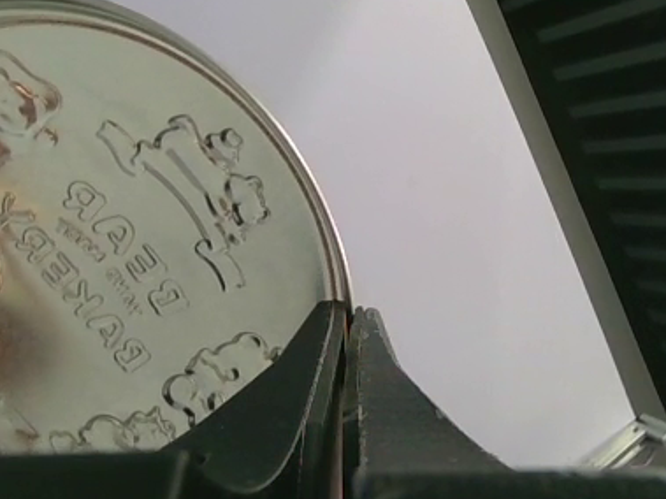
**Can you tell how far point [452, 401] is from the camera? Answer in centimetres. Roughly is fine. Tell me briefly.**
Point [452, 401] lies at roughly 82 cm from the camera.

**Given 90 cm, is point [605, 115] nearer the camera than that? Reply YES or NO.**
NO

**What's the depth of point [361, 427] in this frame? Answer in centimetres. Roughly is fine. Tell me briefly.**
Along the camera's viewing axis, point [361, 427] is 8 cm out.

